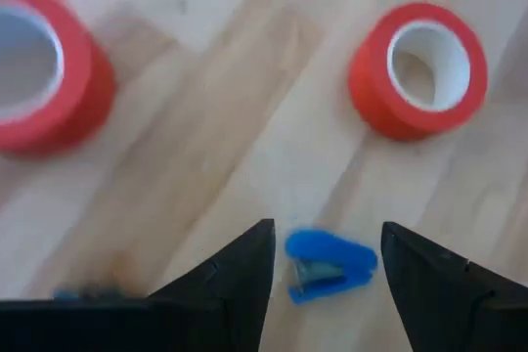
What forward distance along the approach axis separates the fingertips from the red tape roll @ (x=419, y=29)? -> approximately 2.7 inches
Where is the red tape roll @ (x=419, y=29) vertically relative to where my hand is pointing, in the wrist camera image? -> up 2.8 inches
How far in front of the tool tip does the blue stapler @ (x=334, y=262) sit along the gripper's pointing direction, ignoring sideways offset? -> approximately 0.8 inches
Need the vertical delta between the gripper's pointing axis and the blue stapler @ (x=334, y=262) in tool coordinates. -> down 1.0 inches
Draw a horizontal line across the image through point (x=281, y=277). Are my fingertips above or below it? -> above
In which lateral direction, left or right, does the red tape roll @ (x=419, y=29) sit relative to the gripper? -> right
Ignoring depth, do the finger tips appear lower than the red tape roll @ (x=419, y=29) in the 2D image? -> yes
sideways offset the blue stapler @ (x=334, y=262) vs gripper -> right 0.2 inches
